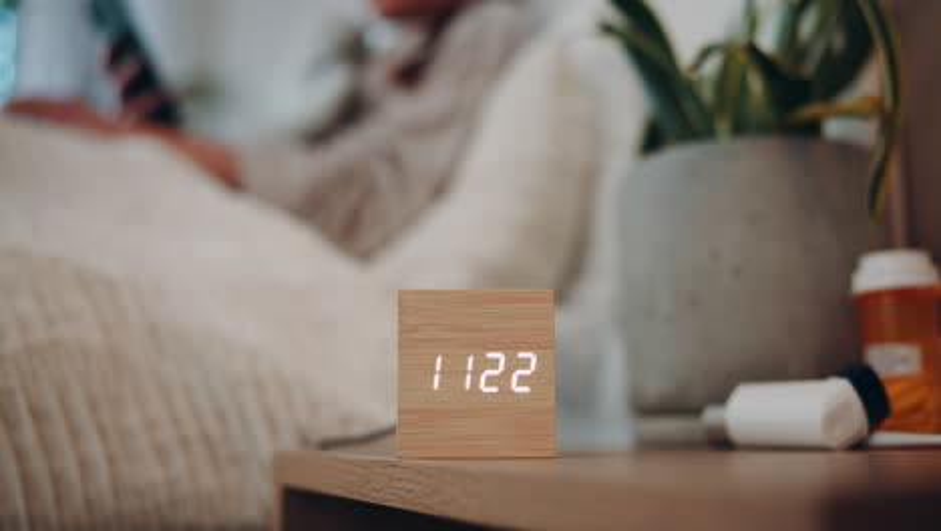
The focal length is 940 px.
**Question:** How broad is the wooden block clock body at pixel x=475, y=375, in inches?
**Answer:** ~2.6 in

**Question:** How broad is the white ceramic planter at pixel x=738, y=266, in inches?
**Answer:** ~6.9 in

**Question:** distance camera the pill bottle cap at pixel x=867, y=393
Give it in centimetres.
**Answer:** ~43.5 cm

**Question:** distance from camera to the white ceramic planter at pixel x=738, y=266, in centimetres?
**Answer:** ~55.7 cm

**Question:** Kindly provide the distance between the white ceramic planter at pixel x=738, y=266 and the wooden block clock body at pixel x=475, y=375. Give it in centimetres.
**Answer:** ~22.4 cm

